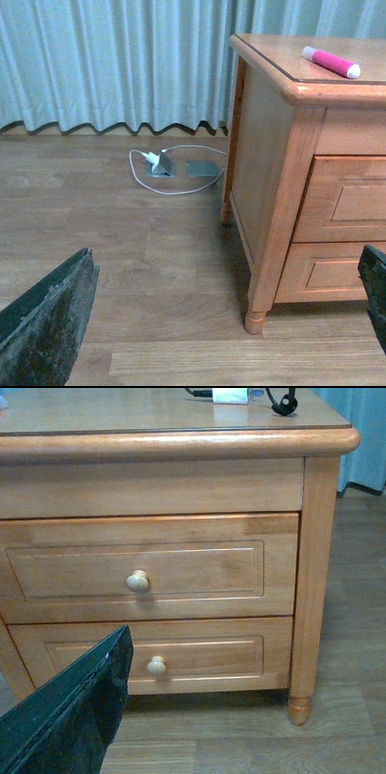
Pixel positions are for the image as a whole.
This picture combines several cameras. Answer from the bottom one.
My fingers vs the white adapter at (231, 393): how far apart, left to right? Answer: Left by 3.3 cm
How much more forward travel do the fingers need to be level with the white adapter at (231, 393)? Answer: Roughly 43.8 cm
